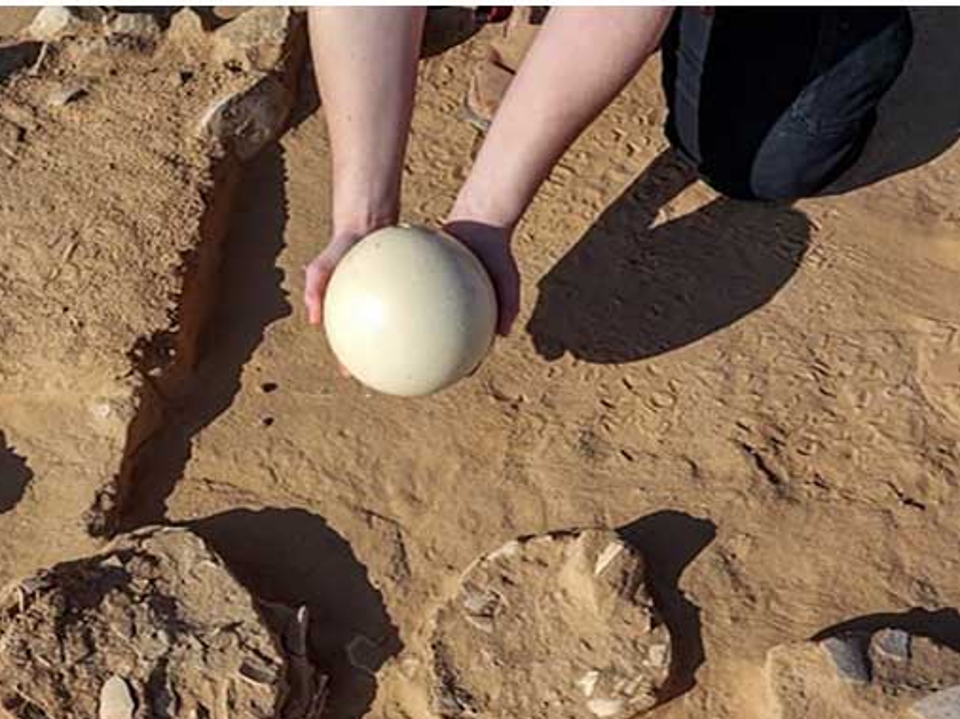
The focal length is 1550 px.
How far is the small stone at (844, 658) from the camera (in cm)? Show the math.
Edges: (819, 646), (864, 647)
Actual size ≈ 5.8 cm
Size in pixels = √((864 − 819)² + (647 − 646)²) = 45 px
Depth = focal length × actual size / size in pixels = 1550 × 5.8 / 45 = 199.8 cm
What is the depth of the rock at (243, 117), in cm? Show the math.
Edges: (213, 146), (287, 87)
Actual size ≈ 15.4 cm
Size in pixels = √((287 − 213)² + (146 − 87)²) = 95 px
Depth = focal length × actual size / size in pixels = 1550 × 15.4 / 95 = 251.3 cm
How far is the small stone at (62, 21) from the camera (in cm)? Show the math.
Edges: (23, 33), (101, 11)
Actual size ≈ 14.1 cm
Size in pixels = √((101 − 23)² + (33 − 11)²) = 81 px
Depth = focal length × actual size / size in pixels = 1550 × 14.1 / 81 = 269.8 cm
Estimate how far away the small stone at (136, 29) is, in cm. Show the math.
Edges: (102, 28), (162, 33)
Actual size ≈ 10.2 cm
Size in pixels = √((162 − 102)² + (33 − 28)²) = 60 px
Depth = focal length × actual size / size in pixels = 1550 × 10.2 / 60 = 263.5 cm
